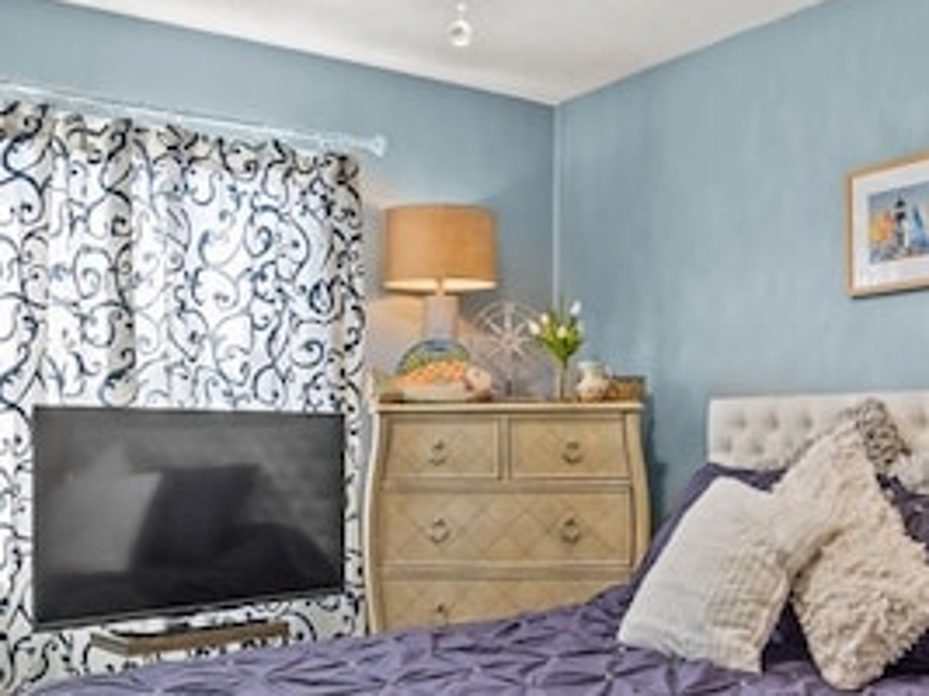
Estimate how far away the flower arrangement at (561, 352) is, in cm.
444.9
